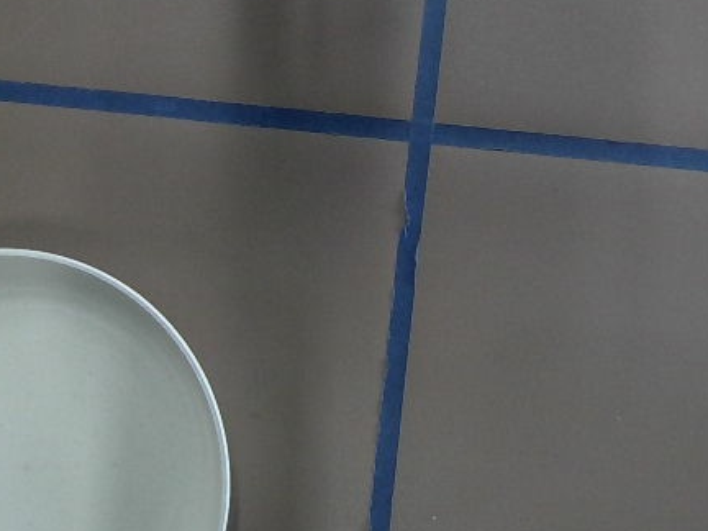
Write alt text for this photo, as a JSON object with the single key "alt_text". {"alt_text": "A pale round dish partly in view on a brownish-grey surface marked with crossing strips of blue tape."}
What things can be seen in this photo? A pale round dish, partly cut off by the frame, and crossing strips of blue tape on a brownish-grey surface.
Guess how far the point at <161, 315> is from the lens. 34.1 cm.
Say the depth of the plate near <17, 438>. 36.9 cm.
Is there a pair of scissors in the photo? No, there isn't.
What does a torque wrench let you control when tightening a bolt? It lets you control how much turning force is applied to the bolt.
